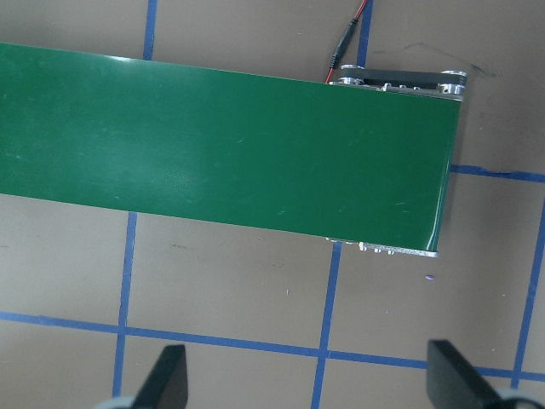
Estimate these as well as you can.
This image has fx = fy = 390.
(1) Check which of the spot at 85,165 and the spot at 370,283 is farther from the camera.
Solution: the spot at 370,283
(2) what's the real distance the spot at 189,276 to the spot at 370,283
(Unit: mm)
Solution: around 216mm
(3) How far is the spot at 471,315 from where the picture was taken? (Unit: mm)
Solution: around 471mm
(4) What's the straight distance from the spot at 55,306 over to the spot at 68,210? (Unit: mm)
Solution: around 117mm
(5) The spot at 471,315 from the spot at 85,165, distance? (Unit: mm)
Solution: around 463mm
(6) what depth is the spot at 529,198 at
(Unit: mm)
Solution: around 459mm
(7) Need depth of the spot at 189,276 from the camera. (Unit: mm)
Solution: around 468mm
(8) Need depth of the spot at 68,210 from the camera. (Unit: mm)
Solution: around 463mm
